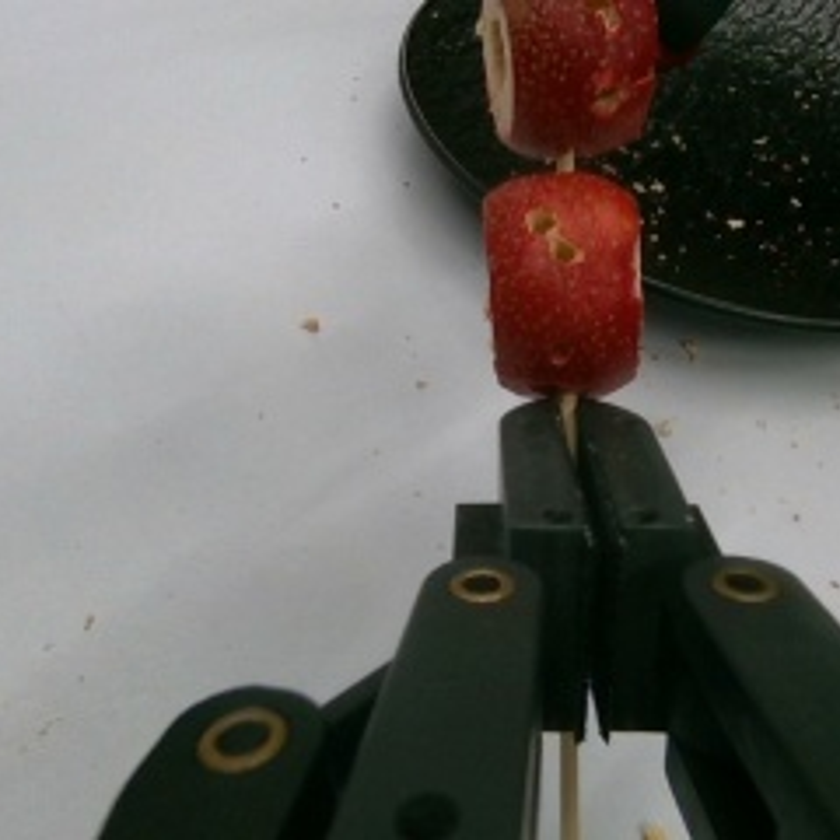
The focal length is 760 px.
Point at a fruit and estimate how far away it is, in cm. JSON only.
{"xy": [558, 215], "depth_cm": 8.4}
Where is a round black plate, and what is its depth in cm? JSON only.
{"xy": [838, 173], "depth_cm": 24.4}
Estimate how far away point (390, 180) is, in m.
0.227
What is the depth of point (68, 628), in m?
0.137
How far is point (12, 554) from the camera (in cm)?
14.4
